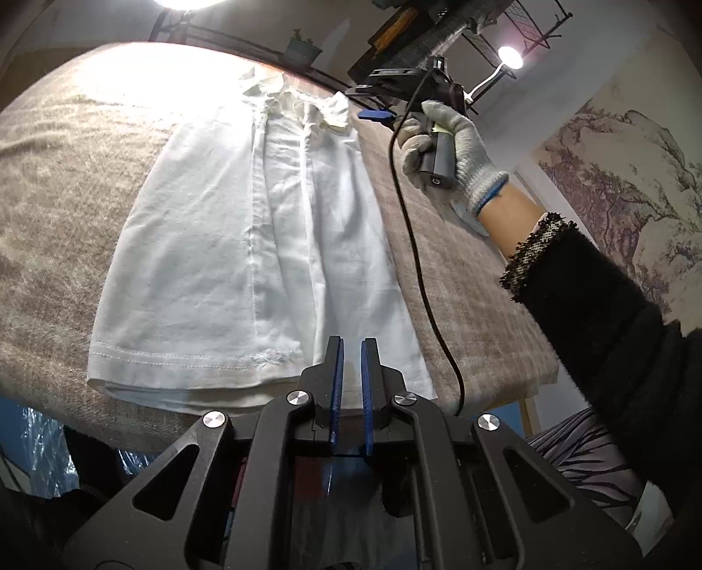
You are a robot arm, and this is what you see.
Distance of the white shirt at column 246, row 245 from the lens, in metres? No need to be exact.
0.17 metres.
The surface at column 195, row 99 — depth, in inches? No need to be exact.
10 inches.
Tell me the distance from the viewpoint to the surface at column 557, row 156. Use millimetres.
972 millimetres.
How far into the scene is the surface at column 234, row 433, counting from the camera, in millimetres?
65 millimetres.
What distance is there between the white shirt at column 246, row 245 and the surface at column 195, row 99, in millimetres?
251 millimetres.
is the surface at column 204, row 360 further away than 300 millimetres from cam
Nope.
